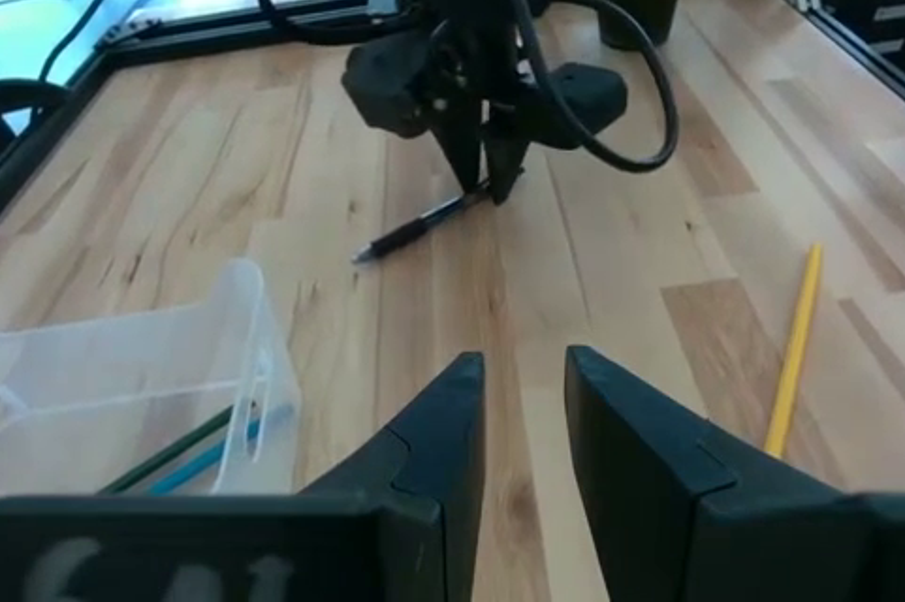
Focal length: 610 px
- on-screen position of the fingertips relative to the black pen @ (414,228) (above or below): below
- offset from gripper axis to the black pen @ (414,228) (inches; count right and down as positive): -1.8, 2.3
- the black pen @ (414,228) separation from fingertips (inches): 12.1
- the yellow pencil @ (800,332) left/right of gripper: right
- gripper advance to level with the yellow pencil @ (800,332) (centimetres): 19.0
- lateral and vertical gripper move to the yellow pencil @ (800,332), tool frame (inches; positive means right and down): 6.4, 3.3
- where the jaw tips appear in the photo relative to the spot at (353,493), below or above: above
